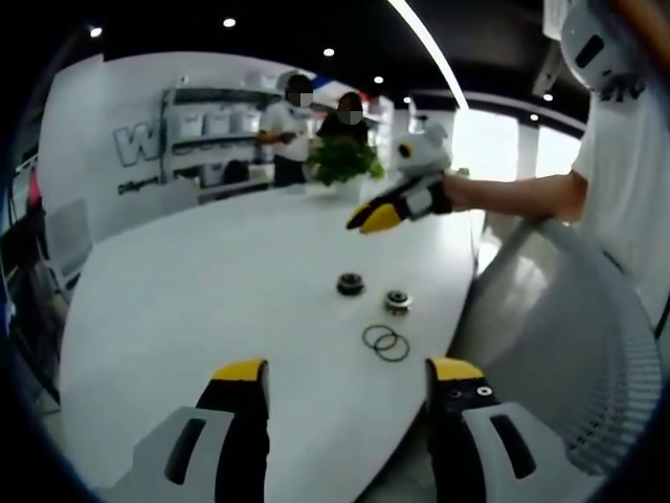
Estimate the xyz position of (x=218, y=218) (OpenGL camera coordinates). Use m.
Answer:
(-0.463, 0.147, -0.734)

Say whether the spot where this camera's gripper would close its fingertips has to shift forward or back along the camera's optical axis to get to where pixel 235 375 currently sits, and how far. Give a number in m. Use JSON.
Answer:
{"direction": "back", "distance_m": 0.031}

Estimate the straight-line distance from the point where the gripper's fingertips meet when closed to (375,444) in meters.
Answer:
0.11

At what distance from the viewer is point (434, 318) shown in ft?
0.98

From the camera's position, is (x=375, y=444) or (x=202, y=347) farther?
(x=202, y=347)

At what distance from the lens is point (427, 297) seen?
13.68 inches

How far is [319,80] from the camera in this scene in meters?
2.82

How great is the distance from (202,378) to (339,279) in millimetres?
247

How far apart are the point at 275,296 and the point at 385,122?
16.436ft

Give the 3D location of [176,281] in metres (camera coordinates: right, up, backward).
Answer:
(-0.327, -0.046, -0.349)

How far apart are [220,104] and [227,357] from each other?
9.456ft

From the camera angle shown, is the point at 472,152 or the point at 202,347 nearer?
the point at 202,347

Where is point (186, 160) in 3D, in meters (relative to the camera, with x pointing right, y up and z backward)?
(-1.760, 1.097, -1.900)

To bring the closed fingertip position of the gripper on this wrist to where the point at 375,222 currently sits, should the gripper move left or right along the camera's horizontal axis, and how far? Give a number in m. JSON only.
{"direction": "right", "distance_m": 0.036}

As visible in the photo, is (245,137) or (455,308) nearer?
(455,308)

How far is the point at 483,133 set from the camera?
368.7 cm

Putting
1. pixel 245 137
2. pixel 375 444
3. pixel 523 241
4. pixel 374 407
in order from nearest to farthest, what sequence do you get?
1. pixel 375 444
2. pixel 374 407
3. pixel 523 241
4. pixel 245 137

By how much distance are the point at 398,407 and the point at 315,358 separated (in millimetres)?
106

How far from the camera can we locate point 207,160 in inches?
83.30

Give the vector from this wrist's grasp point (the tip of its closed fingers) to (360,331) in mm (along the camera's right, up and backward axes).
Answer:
(20, -36, -161)

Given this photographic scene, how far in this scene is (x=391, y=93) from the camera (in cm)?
407.4

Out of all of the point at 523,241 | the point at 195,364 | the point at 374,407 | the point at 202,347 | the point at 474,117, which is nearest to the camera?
the point at 374,407

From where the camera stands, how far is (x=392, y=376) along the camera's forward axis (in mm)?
212

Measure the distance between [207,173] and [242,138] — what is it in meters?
0.57

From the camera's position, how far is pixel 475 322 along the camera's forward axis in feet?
0.98

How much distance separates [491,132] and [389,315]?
540.9cm

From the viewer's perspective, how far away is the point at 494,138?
11.693 ft
